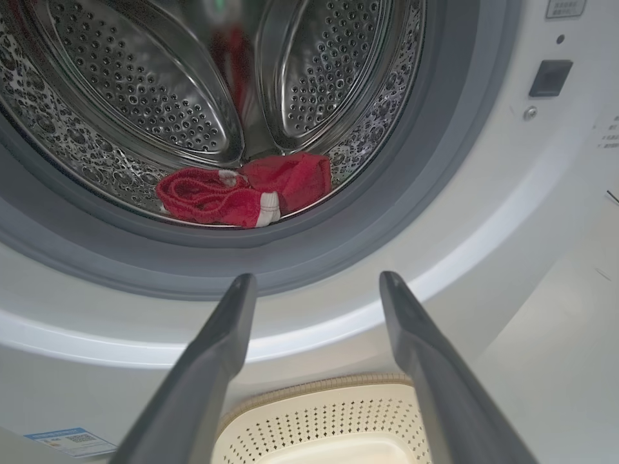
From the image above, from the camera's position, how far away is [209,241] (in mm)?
258

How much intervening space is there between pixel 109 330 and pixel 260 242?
13.9 centimetres

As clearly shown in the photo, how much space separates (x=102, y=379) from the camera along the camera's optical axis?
10.78 inches

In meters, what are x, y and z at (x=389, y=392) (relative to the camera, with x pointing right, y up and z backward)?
(0.090, -0.182, -0.364)

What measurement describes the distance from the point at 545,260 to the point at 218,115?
448 mm

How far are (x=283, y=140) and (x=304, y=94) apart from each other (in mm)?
81

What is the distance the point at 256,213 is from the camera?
28.1 cm

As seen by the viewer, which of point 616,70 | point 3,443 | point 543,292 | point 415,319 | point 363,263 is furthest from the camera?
point 543,292

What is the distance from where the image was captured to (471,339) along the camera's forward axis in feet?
1.222

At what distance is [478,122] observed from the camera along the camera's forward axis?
7.30 inches

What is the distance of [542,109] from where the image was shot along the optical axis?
18.9 cm

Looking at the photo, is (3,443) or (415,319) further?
(3,443)

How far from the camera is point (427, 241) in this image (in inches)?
10.08

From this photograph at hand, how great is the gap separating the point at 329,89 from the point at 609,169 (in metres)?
0.335

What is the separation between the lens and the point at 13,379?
0.813 feet

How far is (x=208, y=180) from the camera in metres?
0.293

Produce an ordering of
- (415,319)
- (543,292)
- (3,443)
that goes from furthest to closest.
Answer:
(543,292) → (3,443) → (415,319)

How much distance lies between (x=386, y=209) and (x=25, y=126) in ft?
0.801

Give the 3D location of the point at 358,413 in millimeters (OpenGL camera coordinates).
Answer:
(59, -223, -396)

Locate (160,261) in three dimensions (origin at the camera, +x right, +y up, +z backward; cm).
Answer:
(-10.9, -2.2, -23.4)

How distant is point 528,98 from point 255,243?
0.686 ft

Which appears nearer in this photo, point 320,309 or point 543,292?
point 320,309
